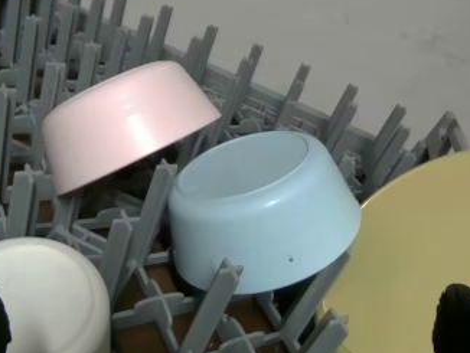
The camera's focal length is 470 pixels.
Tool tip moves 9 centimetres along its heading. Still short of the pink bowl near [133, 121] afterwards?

yes

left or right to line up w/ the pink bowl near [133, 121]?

left

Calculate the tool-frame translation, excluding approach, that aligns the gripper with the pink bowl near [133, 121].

left: 4.4 centimetres / down: 2.9 centimetres

